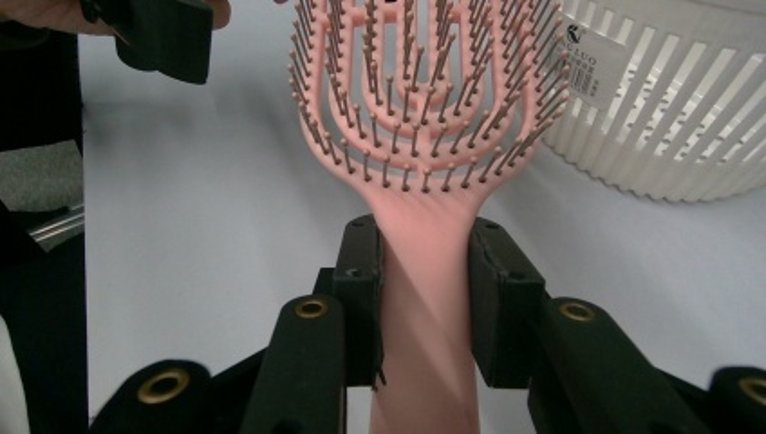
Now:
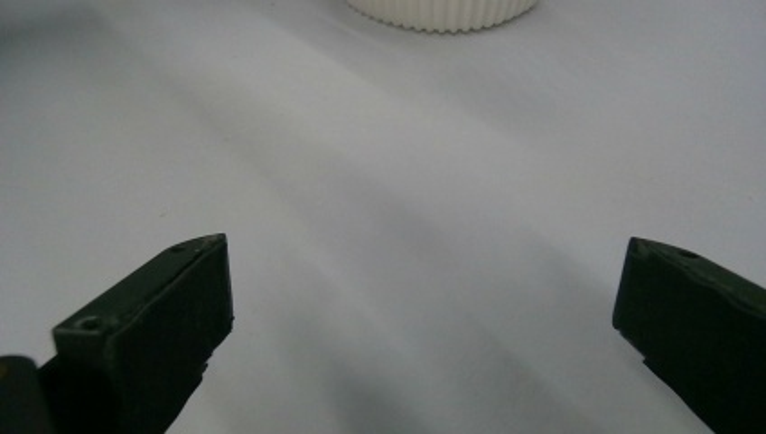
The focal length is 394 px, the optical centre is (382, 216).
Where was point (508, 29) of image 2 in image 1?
[731, 208]
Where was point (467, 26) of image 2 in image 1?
[676, 198]
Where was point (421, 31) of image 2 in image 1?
[612, 184]
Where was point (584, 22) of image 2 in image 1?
out of view
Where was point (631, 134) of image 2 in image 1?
out of view
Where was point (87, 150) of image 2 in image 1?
[240, 265]
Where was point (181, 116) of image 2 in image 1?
[331, 245]
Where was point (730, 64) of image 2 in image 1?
out of view
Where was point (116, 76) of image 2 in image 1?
[274, 168]
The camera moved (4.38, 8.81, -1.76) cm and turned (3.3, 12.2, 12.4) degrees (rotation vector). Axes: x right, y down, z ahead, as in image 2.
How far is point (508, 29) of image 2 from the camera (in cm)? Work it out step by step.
Same point in image 1: (731, 208)
Lens distortion: small
Without the rotation = (731, 208) rotated by (-3.3, -12.2, -12.4) degrees = (597, 174)
Parallax in y = 174 - 29 = 145 px
Pixels from centre = 174 - 216 = -42 px
Depth = (focal length · move down - pixels from centre · move ahead) / parallax = (394 · 8.81 - (-42) · (-1.76)) / 145 = (3471.14 - 73.92) / 145 = 3397.22 / 145 = 23.4 cm
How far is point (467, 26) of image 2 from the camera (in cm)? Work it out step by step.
Same point in image 1: (676, 198)
Lens distortion: small
Without the rotation = (676, 198) rotated by (-3.3, -12.2, -12.4) degrees = (555, 175)
Parallax in y = 175 - 26 = 149 px
Pixels from centre = 175 - 216 = -41 px
Depth = (focal length · move down - pixels from centre · move ahead) / parallax = (394 · 8.81 - (-41) · (-1.76)) / 149 = (3471.14 - 72.16) / 149 = 3398.98 / 149 = 22.8 cm
